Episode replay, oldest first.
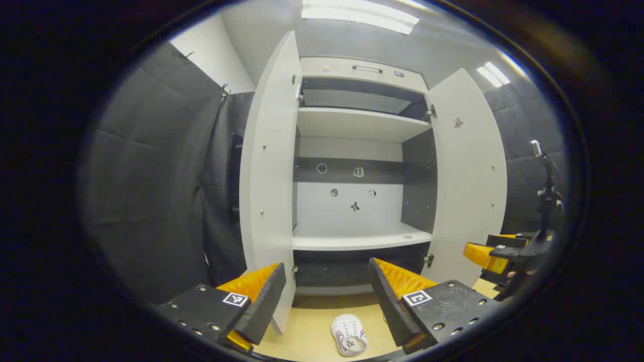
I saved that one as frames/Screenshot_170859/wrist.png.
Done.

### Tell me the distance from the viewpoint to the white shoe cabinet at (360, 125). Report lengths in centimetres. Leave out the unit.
54.7

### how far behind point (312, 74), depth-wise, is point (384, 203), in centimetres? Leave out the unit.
20.4

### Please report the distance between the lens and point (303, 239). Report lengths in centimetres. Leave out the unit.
44.6

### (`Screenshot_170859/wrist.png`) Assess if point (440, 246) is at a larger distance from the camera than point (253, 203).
Yes.

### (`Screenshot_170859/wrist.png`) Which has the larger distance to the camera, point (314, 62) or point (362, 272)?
point (362, 272)

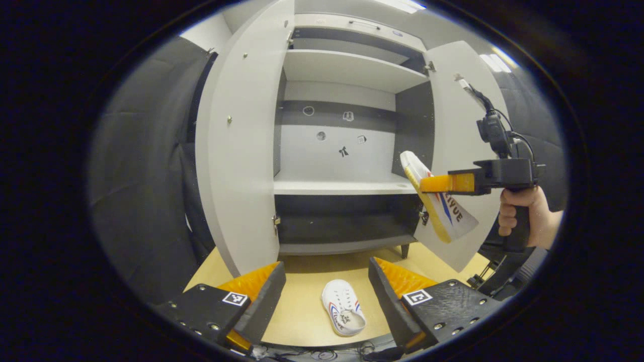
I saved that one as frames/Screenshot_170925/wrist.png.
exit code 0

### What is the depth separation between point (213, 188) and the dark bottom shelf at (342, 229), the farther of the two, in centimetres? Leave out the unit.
42.3

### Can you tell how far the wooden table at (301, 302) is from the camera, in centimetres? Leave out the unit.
32.3

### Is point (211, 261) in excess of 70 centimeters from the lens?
No.

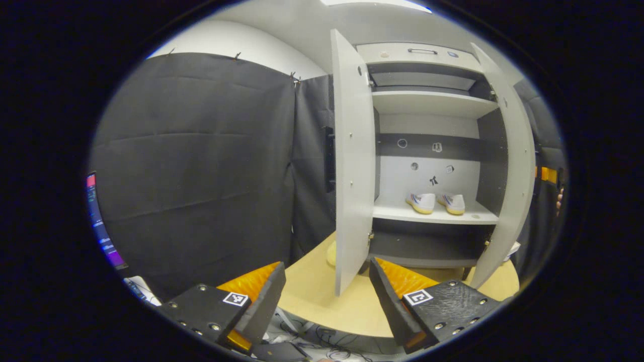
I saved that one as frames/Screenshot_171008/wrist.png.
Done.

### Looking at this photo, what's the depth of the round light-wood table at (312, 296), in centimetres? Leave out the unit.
49.0

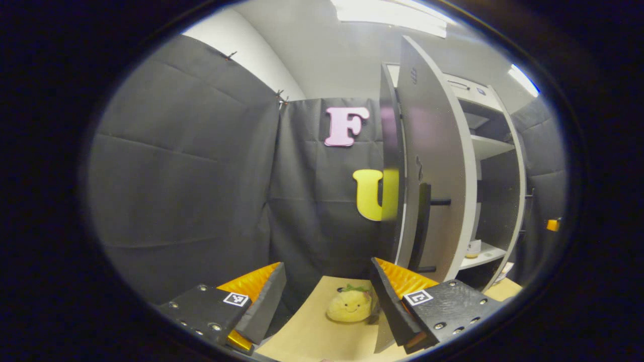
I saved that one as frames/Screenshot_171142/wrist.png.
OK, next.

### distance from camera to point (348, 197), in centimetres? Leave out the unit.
95.8

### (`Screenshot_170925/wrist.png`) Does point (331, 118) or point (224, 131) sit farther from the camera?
point (331, 118)

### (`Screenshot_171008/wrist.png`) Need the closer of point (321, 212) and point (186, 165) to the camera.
point (186, 165)

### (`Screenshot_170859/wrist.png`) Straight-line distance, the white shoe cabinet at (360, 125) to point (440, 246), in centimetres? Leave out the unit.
55.2

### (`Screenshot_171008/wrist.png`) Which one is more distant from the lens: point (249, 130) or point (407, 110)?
point (249, 130)

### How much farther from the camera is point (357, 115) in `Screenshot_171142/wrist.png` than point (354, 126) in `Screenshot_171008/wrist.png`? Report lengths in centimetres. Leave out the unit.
70.1

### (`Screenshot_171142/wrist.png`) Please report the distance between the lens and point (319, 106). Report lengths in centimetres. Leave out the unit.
111.5

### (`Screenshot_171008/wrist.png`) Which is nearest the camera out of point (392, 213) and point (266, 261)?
point (392, 213)

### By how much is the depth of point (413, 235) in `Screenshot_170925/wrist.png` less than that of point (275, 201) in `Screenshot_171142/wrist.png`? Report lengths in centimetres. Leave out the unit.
55.0

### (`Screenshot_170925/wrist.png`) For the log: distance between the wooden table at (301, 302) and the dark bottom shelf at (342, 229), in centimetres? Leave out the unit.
31.9

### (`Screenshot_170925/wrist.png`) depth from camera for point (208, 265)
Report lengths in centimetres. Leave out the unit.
39.3

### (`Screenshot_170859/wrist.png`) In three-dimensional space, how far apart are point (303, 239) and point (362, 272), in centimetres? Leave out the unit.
31.0

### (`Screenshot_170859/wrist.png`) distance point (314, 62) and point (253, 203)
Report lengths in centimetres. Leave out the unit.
58.6

